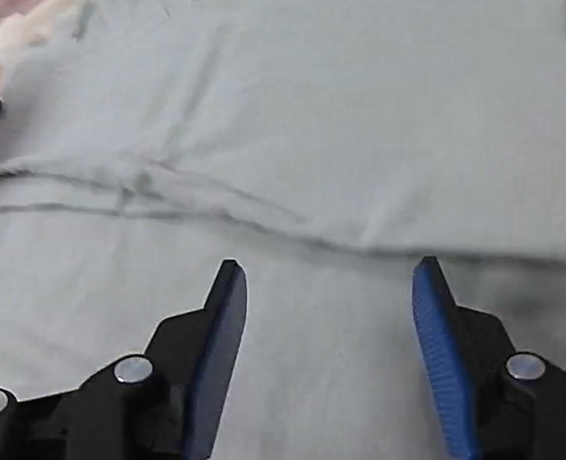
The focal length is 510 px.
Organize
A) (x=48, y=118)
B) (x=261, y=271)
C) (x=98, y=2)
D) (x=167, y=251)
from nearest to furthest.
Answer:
(x=261, y=271) → (x=167, y=251) → (x=48, y=118) → (x=98, y=2)

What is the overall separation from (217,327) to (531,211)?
108 mm

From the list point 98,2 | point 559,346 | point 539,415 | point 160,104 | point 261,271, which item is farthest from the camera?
point 98,2

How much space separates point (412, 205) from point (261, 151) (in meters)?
0.079

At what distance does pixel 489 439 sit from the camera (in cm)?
6.6

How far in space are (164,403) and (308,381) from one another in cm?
8.3

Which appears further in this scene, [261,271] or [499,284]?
[261,271]

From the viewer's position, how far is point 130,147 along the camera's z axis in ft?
0.869

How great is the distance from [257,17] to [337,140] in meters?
0.121

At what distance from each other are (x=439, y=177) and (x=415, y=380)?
0.244ft

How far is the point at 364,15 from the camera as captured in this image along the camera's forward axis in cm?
24.5

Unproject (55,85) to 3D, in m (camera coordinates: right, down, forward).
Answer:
(-0.178, -0.104, 0.353)

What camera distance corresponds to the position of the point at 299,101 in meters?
0.231

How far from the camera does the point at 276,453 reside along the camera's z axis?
14.6cm

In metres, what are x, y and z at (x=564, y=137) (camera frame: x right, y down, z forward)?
(0.098, -0.030, 0.155)

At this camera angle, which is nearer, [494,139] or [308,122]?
[494,139]

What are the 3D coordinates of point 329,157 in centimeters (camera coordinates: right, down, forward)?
(1.9, -2.9, 20.5)

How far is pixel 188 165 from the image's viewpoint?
0.784 feet

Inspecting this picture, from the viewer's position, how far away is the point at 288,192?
0.204 m

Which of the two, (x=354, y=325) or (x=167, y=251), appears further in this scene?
(x=167, y=251)

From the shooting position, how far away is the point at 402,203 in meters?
0.176

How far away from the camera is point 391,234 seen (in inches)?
6.76

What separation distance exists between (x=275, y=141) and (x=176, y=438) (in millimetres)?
169
